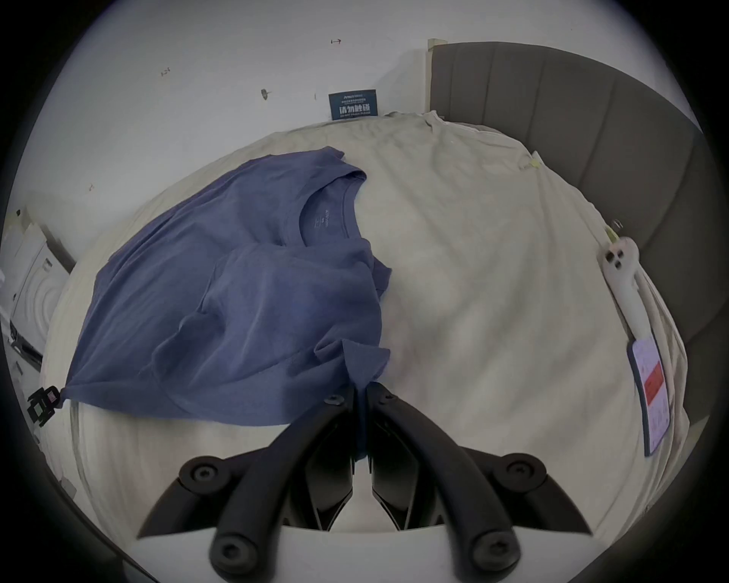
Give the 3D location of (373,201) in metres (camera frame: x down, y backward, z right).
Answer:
(-0.109, -0.245, 0.010)

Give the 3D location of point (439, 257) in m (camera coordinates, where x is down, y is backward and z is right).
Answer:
(-0.031, -0.188, 0.068)

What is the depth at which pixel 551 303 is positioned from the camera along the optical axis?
14.9 centimetres

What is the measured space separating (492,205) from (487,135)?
0.28m

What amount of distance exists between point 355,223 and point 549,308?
210 mm

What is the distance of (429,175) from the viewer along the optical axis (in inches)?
10.69

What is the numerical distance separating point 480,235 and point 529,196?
150 mm

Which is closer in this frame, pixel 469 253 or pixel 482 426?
pixel 482 426

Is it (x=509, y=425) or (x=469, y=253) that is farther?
(x=469, y=253)

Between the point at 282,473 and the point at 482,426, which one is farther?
the point at 482,426

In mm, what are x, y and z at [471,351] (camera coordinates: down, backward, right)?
(43, -139, 77)

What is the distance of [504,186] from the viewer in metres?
0.25

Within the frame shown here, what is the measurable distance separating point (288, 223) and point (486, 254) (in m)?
0.21

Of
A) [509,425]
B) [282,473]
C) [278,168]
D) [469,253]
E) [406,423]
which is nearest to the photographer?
[282,473]

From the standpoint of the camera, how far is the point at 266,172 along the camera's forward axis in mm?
304

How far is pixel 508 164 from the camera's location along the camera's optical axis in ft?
0.95

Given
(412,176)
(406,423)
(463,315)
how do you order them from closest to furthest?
(406,423), (463,315), (412,176)

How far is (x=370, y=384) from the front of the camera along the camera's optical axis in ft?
0.34

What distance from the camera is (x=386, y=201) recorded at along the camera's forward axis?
0.795 feet

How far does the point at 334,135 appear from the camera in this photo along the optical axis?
45.7cm

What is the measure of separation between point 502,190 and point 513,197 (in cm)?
1.9

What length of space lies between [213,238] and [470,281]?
304 millimetres

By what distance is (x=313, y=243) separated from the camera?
0.693 feet
